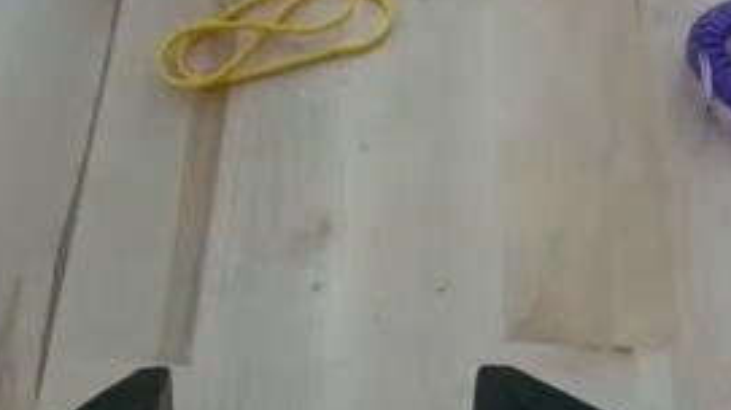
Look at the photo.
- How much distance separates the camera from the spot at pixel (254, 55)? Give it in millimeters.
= 294
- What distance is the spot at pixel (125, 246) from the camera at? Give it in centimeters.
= 26
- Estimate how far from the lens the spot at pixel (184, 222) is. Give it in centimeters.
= 27
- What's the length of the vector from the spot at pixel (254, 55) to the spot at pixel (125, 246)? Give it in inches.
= 3
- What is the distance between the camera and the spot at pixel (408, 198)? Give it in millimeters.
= 268
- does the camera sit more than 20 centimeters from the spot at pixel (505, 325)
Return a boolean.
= True
